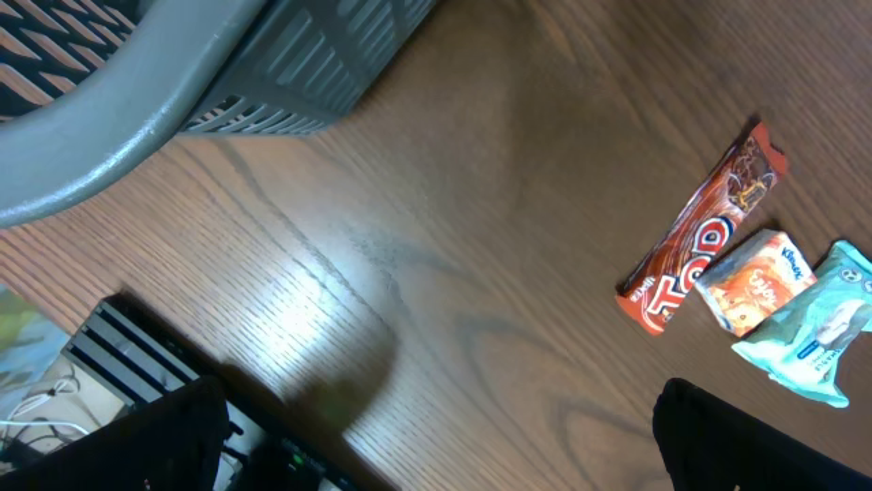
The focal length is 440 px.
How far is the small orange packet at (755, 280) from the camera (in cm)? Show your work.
Actual size ≈ 7.6 cm
Edges: (714, 311), (797, 250)
Size in pixels = √((797 − 714)² + (311 − 250)²) = 103 px
Depth = focal length × actual size ÷ size in pixels = 440 × 7.6 ÷ 103 = 32.5 cm
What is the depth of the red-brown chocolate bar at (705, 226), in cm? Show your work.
Actual size ≈ 17.1 cm
Edges: (634, 319), (769, 144)
Size in pixels = √((769 − 634)² + (319 − 144)²) = 221 px
Depth = focal length × actual size ÷ size in pixels = 440 × 17.1 ÷ 221 = 34.0 cm
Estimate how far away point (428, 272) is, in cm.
36.8
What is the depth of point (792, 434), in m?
0.384
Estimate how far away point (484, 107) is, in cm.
35.1
